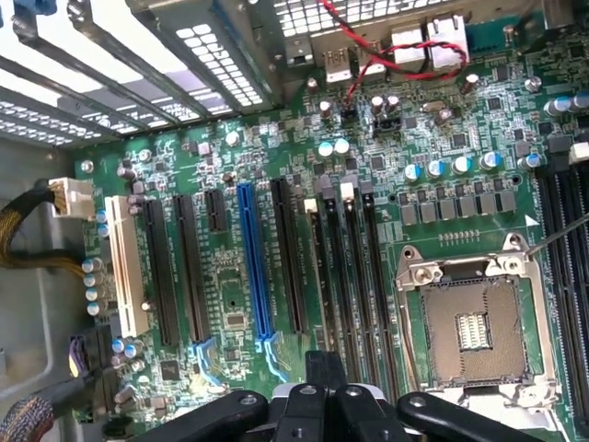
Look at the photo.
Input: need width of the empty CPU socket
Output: 49 mm
